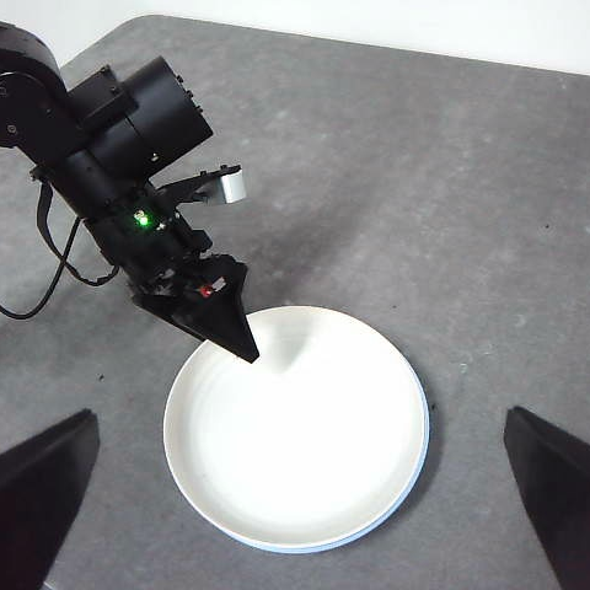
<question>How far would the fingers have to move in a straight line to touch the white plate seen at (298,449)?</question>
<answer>The fingertips are 0.330 m from the white plate seen at (298,449).</answer>
